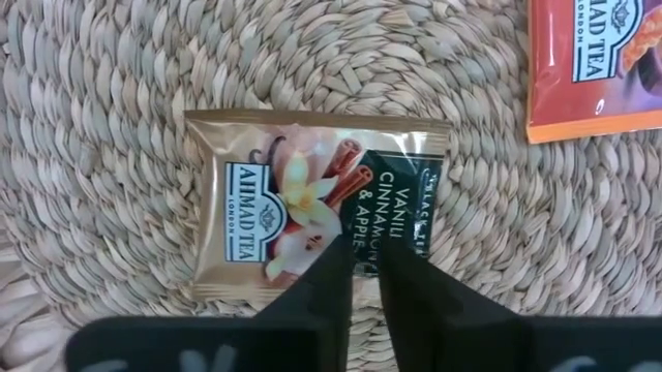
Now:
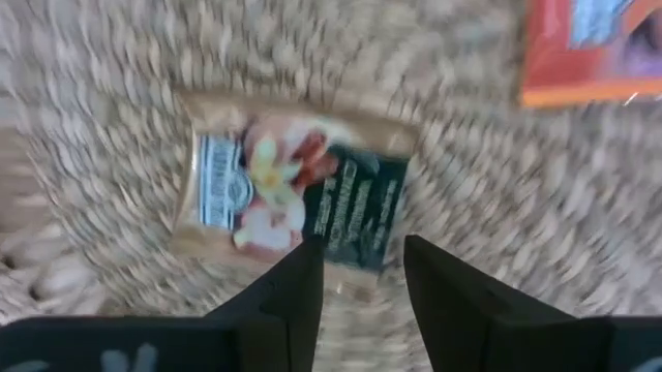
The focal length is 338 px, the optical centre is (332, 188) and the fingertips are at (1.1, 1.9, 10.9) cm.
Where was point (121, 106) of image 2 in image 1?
[105, 152]
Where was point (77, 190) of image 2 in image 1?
[53, 243]
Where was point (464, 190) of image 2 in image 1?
[473, 227]
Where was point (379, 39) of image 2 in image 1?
[382, 77]
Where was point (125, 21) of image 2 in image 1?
[110, 62]
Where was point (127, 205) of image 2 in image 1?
[113, 257]
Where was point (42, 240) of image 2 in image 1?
[9, 300]
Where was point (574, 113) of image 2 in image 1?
[578, 143]
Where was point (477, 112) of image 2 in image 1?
[482, 148]
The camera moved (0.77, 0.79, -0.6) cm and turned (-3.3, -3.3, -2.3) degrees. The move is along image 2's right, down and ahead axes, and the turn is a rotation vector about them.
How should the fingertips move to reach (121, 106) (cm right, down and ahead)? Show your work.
Same point in image 1: (105, 152)
Lens distortion: small
Without the rotation = (105, 152) rotated by (3.3, 3.3, 2.3) degrees = (132, 125)
Shift in y = 125 - 106 = 19 px
Pixels from centre = 125 - 188 = -63 px
Depth = (focal length × move down - pixels from centre × move ahead) / shift = (338 × 0.79 - (-63) × (-0.6)) / 19 = (267.02 - 37.8) / 19 = 229.22 / 19 = 12.1 cm
Right of the camera ≈ -7.7 cm
Down from the camera ≈ -3.0 cm
Offset = (right, down, depth) - fingertips = (-7.7, -3.0, 12.1) - (1.1, 1.9, 10.9) = (-8.8, -4.9, 1.2) cm
Is that point where the fingertips would close? no
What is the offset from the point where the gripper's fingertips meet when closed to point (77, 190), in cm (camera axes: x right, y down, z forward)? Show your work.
Same point in image 1: (53, 243)
Lens distortion: small
Without the rotation = (53, 243) rotated by (3.3, 3.3, 2.3) degrees = (84, 211)
Shift in y = 211 - 190 = 21 px
Pixels from centre = 211 - 188 = 23 px
Depth = (focal length × move down - pixels from centre × move ahead) / shift = (338 × 0.79 - 23 × (-0.6)) / 21 = (267.02 - (-13.8)) / 21 = 280.82 / 21 = 13.4 cm
Right of the camera ≈ -10.3 cm
Down from the camera ≈ 0.1 cm
Offset = (right, down, depth) - fingertips = (-10.3, 0.1, 13.4) - (1.1, 1.9, 10.9) = (-11.4, -1.8, 2.5) cm
Is that point where the fingertips would close? no
